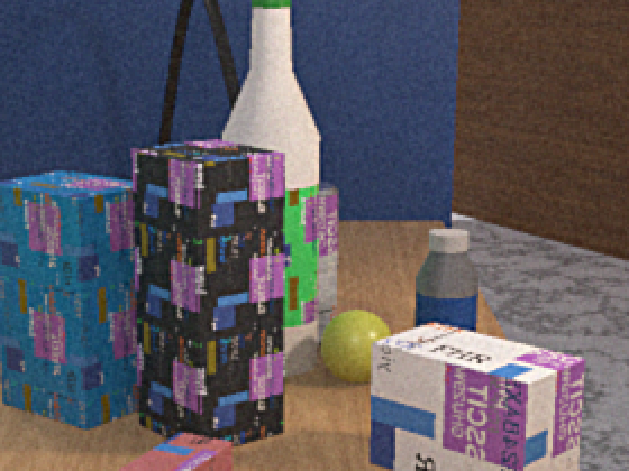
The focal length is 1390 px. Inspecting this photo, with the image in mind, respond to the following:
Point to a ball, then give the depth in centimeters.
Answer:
(351, 344), 105.6 centimeters

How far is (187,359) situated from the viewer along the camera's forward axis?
92.6 centimetres

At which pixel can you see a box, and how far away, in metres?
(210, 290), 0.910 metres

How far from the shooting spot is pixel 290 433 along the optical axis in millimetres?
974

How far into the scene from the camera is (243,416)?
94.7 centimetres

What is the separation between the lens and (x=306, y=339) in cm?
110.5

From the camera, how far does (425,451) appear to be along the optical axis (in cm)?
88.7

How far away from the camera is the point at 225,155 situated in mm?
917

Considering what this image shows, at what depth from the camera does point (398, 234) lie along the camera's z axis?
1.613 meters
